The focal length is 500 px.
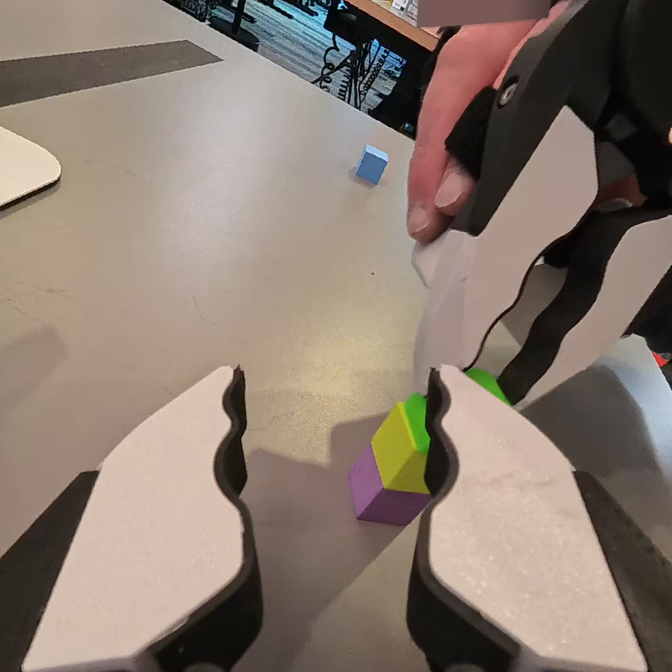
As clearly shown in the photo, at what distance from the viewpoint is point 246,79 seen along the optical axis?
64.0 centimetres

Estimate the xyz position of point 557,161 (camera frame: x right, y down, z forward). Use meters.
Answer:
(0.063, -0.048, 0.152)

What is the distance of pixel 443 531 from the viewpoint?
74mm

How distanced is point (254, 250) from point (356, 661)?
25.8 cm

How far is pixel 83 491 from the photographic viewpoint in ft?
0.270

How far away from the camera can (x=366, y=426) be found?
0.253 meters

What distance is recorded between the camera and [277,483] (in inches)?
7.96

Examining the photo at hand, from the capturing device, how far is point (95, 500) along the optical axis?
8.0 centimetres

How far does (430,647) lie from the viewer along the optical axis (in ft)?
0.223

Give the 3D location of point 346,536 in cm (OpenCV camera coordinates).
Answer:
(0.4, 8.5, 19.5)

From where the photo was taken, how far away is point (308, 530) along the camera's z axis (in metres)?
0.190

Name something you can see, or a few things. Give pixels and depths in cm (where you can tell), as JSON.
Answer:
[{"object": "yellow-green cube", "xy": [396, 450], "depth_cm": 18.8}, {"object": "green cube", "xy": [416, 412]}, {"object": "purple cube", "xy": [377, 498], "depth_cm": 19.5}, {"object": "grey table", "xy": [130, 268], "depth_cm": 27.4}, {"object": "blue cube", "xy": [371, 164], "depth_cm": 54.0}]
